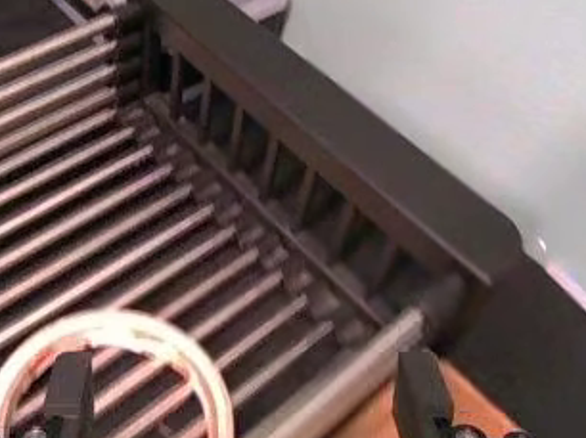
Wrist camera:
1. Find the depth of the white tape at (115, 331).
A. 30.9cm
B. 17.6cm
A.
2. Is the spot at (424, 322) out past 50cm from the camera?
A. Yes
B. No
B.
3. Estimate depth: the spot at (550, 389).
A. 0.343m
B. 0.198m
A.
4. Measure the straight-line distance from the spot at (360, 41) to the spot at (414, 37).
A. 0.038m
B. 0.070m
A.
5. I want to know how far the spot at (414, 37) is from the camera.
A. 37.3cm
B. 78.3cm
A.
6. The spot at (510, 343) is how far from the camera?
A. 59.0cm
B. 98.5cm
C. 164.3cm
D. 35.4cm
D.
